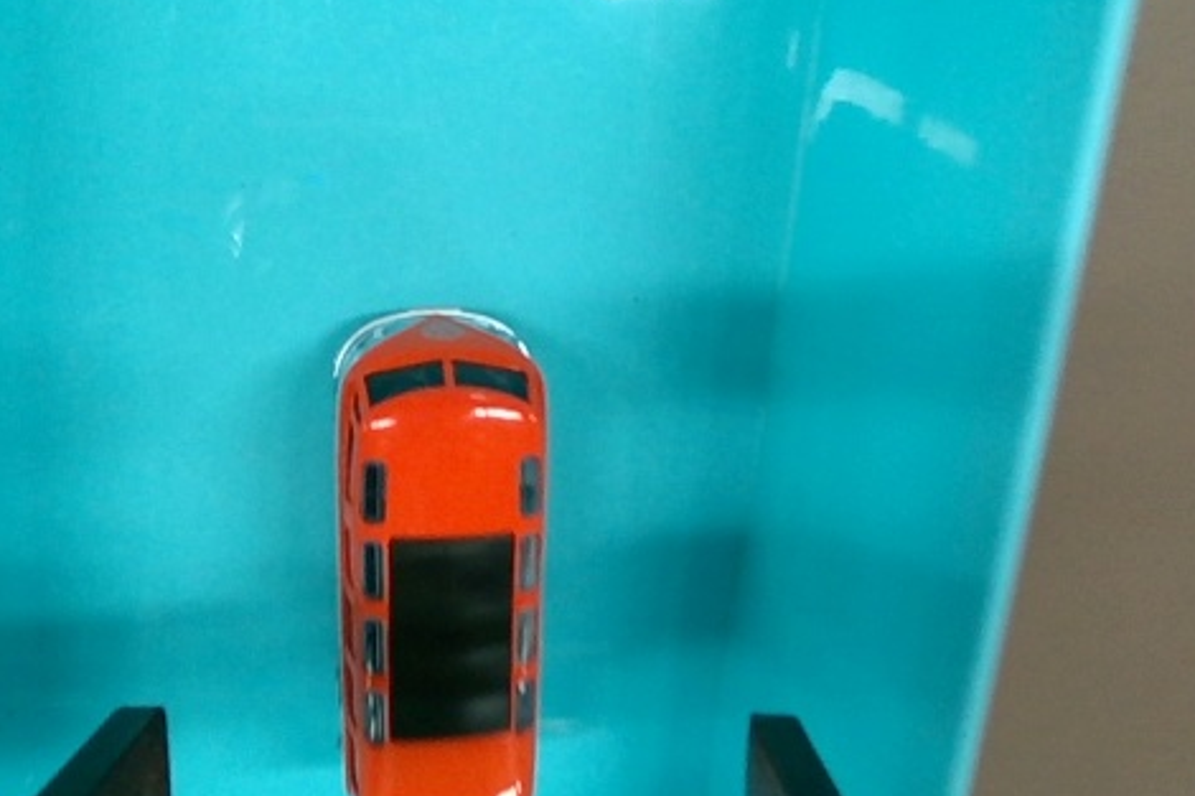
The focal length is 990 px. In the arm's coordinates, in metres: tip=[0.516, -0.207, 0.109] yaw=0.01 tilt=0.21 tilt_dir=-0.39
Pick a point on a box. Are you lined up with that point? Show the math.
Box: at (908, 321)
Where the gripper would land: (436, 610)
Gap right in the picture ~ 0.105 m
Gap up in the picture ~ 0.059 m
Picture right, in the arm's axes = (cos(yaw), sin(yaw)) = (cos(0.01), sin(0.01)) = (1.000, 0.010)
Picture up, in the arm's axes = (-sin(yaw), cos(yaw)) = (-0.010, 1.000)
Move = gap right * picture right + gap up * picture up = 0.105 * (1.000, 0.010) + 0.059 * (-0.010, 1.000) = (0.104, 0.060) m
Target = tip + move = (0.516, -0.207) + (0.104, 0.060) = (0.620, -0.147) m
Length of the move = sqrt(0.104**2 + 0.060**2) = 0.120 m
Lined up (within 0.02 m)? 0.120 >= 0.02, so no
